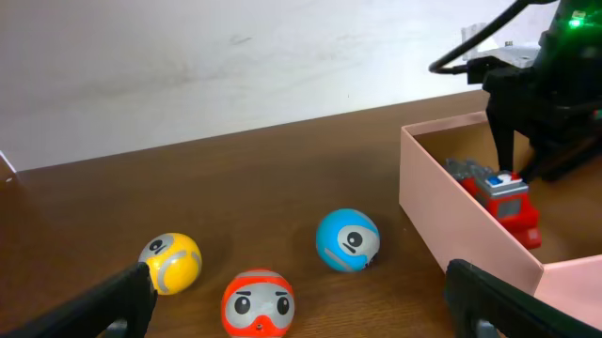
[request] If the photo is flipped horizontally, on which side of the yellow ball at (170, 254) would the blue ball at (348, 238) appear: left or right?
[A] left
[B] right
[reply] [A] left
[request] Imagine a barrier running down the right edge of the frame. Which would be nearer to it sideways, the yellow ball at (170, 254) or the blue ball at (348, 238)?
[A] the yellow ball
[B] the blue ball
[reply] [B] the blue ball
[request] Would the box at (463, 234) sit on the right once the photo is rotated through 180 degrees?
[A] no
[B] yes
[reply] [A] no
